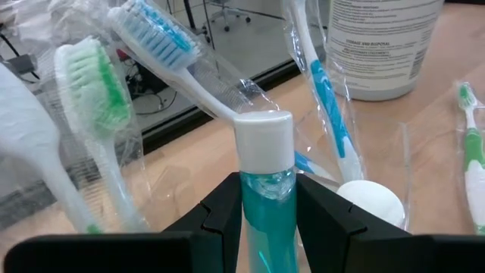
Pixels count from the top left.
Q: From where this photo was taken, how far away is the green-and-white toothbrush seen at column 467, row 99 in centimeters?
A: 24.4 centimeters
Q: From where this photo was taken, how far away is the white cap seen at column 263, row 128 in centimeters?
A: 8.6 centimeters
Q: Work out how much the end effector should move sideways and vertically to point at the green-and-white toothbrush seen at column 467, row 99. (Unit: centimeters)
A: 21.3 centimeters right and 0.9 centimeters up
